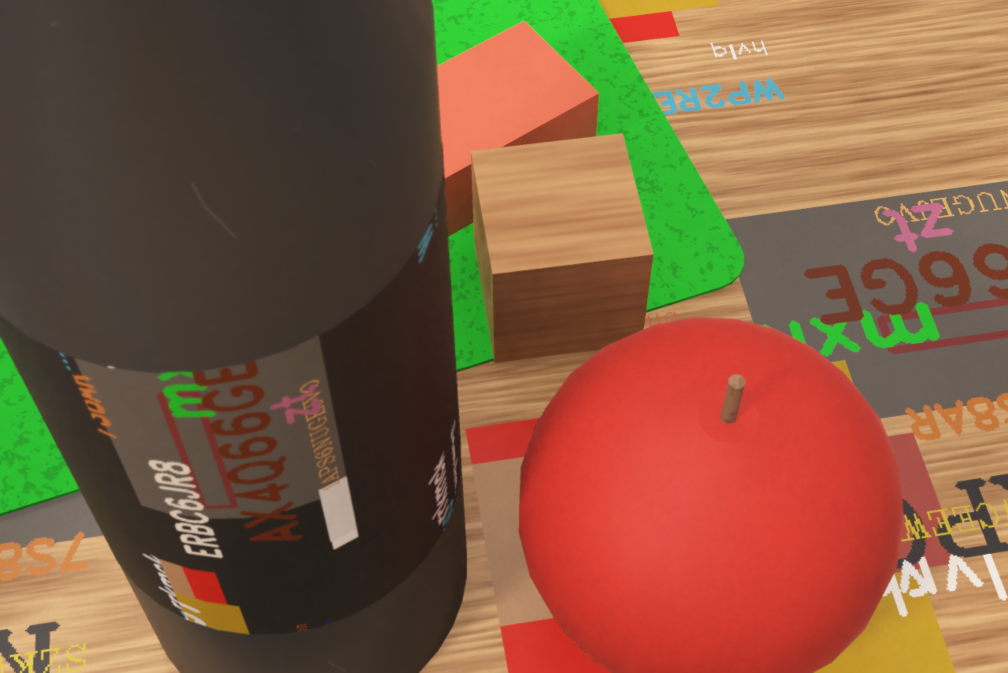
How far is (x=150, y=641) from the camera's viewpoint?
0.268 meters

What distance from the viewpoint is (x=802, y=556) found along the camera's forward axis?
0.721 ft

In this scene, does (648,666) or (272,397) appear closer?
(272,397)

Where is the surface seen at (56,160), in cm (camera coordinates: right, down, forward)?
(-4.3, -1.7, 14.0)

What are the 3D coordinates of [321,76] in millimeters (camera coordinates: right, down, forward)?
(-18, -25, 143)

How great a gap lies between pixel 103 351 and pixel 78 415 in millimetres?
20

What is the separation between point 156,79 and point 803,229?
0.209 m

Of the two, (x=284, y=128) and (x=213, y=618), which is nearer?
(x=284, y=128)

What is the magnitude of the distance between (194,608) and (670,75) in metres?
0.182

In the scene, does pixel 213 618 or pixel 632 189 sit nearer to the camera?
pixel 213 618

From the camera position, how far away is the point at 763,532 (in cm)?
21.9

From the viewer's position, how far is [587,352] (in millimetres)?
303

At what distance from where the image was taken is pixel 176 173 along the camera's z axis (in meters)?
0.141

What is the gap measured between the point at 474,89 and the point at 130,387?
164mm

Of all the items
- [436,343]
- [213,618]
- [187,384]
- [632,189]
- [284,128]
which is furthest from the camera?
[632,189]

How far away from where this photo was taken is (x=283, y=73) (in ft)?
0.460

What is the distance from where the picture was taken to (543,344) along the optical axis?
11.69 inches

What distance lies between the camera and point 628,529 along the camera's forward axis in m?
0.222

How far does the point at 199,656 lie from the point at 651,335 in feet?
0.300

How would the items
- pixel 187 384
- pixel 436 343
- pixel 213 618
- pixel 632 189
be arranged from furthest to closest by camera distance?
pixel 632 189
pixel 213 618
pixel 436 343
pixel 187 384

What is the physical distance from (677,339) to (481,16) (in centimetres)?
14.5

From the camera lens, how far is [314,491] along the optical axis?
19.3 cm

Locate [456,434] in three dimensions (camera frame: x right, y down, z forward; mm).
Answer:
(-7, 15, 228)
